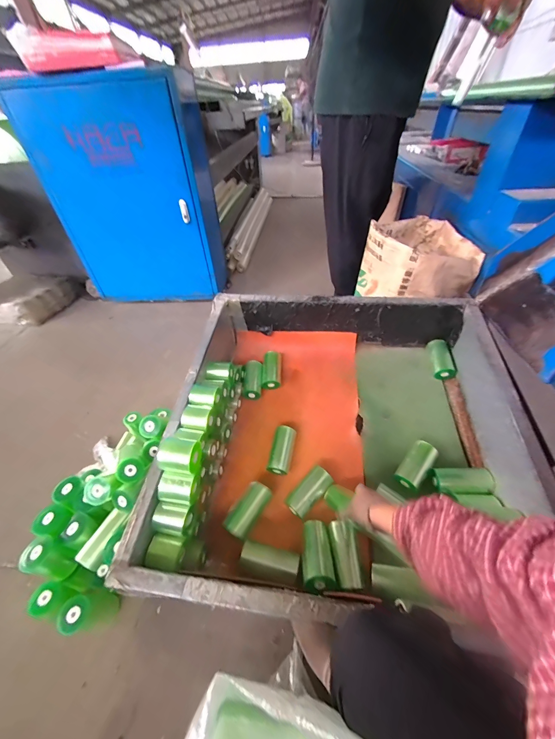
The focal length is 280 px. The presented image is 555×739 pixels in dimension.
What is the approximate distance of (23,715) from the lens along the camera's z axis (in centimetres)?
51.7

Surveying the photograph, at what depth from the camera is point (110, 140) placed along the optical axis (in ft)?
3.407

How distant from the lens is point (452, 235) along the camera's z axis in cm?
97.8

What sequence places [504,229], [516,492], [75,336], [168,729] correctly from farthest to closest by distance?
[75,336] → [504,229] → [516,492] → [168,729]

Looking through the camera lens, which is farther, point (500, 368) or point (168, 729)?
point (500, 368)

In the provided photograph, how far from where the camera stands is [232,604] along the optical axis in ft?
1.483

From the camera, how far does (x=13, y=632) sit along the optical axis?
1.946 feet

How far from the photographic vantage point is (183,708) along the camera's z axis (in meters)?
0.486

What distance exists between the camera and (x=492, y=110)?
1.176 meters

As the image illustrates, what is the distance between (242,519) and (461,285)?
0.936 metres

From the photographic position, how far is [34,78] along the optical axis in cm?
91.6

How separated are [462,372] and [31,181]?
2040mm

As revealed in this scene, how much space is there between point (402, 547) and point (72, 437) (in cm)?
112.5

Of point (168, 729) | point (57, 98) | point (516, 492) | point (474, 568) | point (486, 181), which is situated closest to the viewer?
point (474, 568)

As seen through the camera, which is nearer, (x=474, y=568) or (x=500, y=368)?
(x=474, y=568)

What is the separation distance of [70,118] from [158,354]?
877 mm

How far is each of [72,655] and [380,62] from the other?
5.118 feet

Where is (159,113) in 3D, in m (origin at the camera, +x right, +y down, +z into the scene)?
(-0.404, -0.880, 0.969)

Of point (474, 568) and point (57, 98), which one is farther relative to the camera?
point (57, 98)

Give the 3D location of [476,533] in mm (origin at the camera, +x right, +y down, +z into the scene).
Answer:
(230, 190, 325)

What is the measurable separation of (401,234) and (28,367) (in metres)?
1.691

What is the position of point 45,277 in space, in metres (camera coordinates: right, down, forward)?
(-1.364, -0.545, 1.660)

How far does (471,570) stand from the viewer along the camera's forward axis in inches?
12.43
